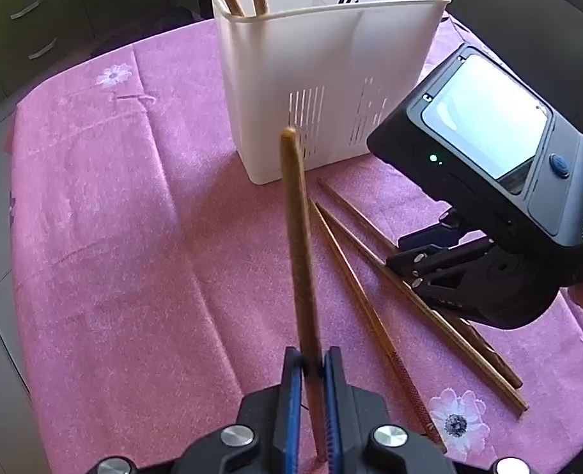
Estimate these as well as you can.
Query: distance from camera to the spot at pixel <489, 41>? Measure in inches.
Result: 27.9 inches
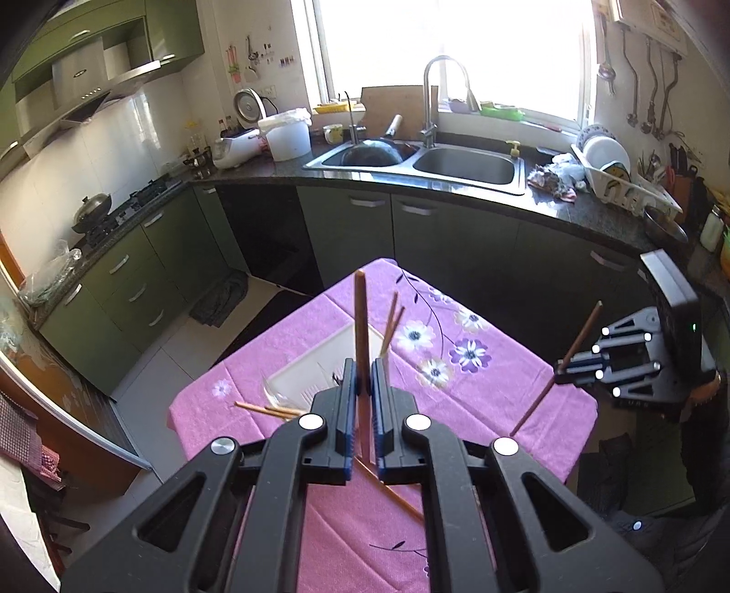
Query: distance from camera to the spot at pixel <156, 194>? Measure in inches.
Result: 51.3 inches
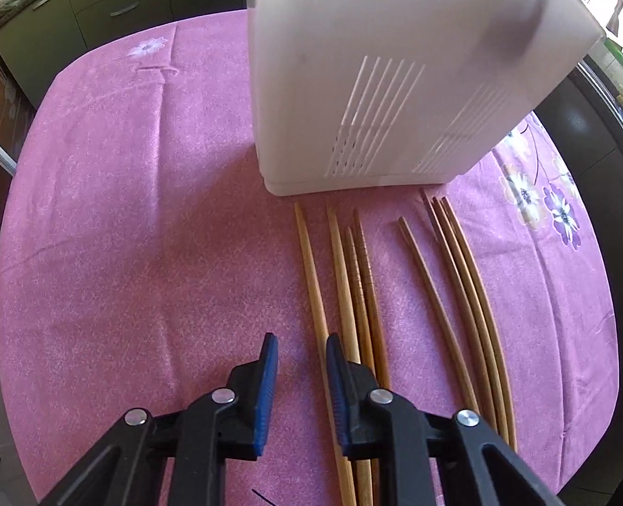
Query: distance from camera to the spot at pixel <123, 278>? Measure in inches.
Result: 5.2 inches
